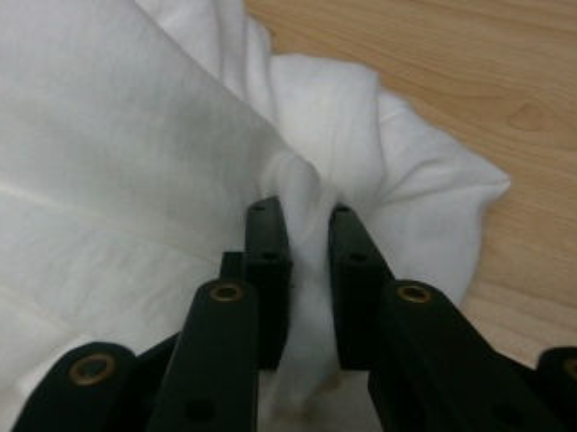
**What distance is the cloth at <305, 191> from the camera at? (Unit: inches) Just the number.**
4.0

**What distance is the point at <298, 393> from the camera at? (Unit: inches) Just the number.**
3.2

**What distance is the point at <289, 368> from the camera at? (Unit: inches) Just the number.**
3.2

**What distance is the point at <361, 51> from the camera at? (Unit: inches) Just the number.**
6.6

**What distance is the point at <417, 308> from the camera at? (Unit: inches) Just the number.**
2.7

**What distance is the point at <336, 330> from the camera at? (Unit: inches) Just the number.**
3.2

**If you stretched a string from the cloth at <305, 191> straight to the point at <298, 393>, how long would it be? (Unit: inches) Just the number.**
1.9

**How far into the scene is the point at <446, 211>, counting from the camera? (Unit: inches) Just the number.**
4.1

